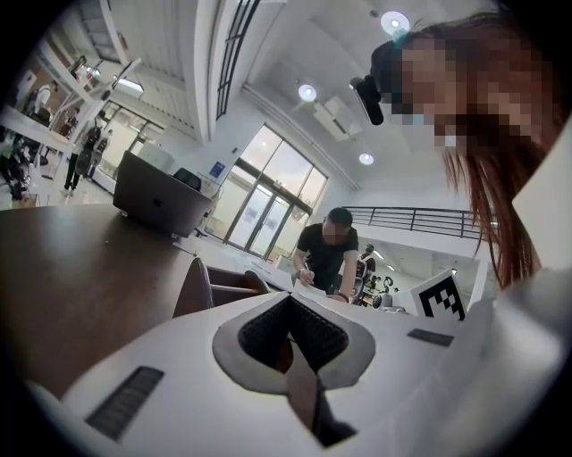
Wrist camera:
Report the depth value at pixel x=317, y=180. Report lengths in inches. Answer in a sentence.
The depth of pixel x=317, y=180 is 211.6 in.
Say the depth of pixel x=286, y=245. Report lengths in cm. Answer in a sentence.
Seen from the camera, pixel x=286, y=245 lies at a depth of 495.0 cm.
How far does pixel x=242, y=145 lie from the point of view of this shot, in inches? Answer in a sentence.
Seen from the camera, pixel x=242, y=145 lies at a depth of 144.0 in.
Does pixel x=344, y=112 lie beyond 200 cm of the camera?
Yep
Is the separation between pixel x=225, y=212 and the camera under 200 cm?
Nope
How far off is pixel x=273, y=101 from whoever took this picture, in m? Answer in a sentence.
The estimated depth of pixel x=273, y=101 from the camera is 3.705 m.
